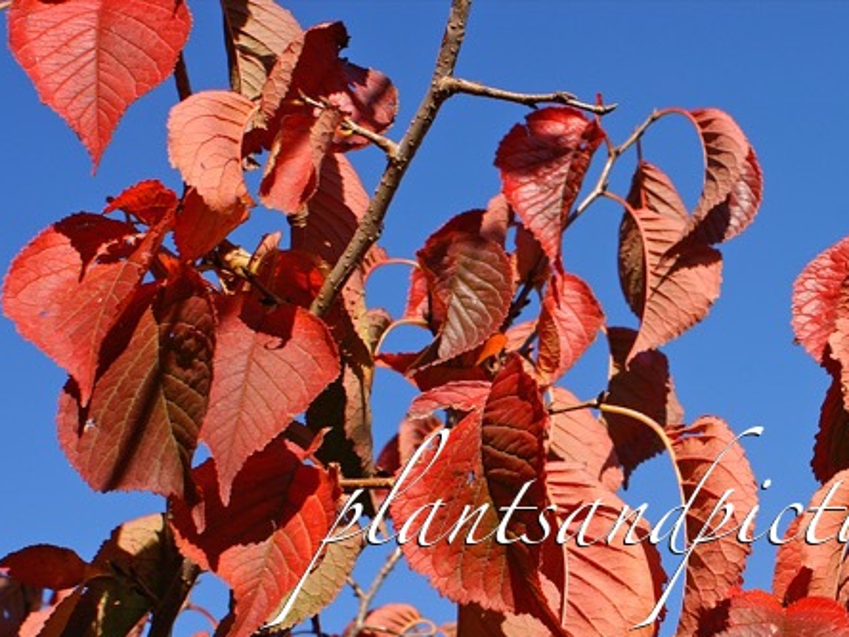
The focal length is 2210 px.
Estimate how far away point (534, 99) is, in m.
0.894
